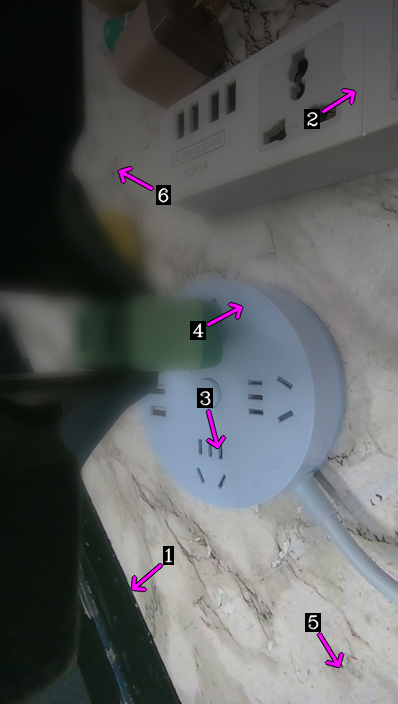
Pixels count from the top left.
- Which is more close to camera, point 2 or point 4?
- Point 2
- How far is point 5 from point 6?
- 12.4 in
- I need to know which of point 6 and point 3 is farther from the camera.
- Point 6
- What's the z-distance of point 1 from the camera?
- 10.7 in
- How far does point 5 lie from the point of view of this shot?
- 6.6 in
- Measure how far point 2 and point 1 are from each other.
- 12.6 in
